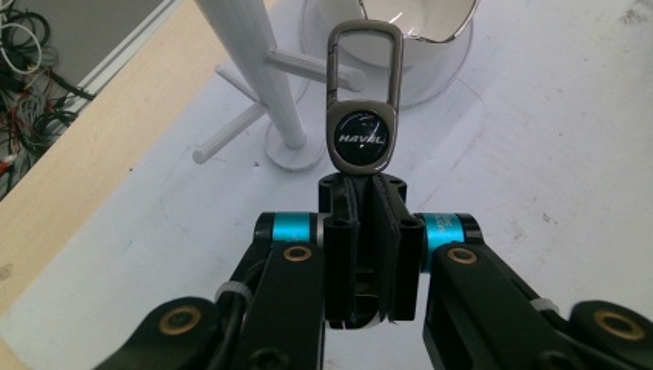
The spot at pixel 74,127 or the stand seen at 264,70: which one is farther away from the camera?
The spot at pixel 74,127.
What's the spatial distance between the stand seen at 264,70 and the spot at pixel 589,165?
33.3 cm.
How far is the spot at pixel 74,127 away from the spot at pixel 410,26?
35.3 cm.
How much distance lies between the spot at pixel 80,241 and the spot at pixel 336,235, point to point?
33.0 cm.
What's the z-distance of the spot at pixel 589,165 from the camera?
32.4 cm.
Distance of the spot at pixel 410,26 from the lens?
32.5 cm.
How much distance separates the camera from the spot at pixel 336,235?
8.1 cm.
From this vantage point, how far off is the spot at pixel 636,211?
31.9 cm.
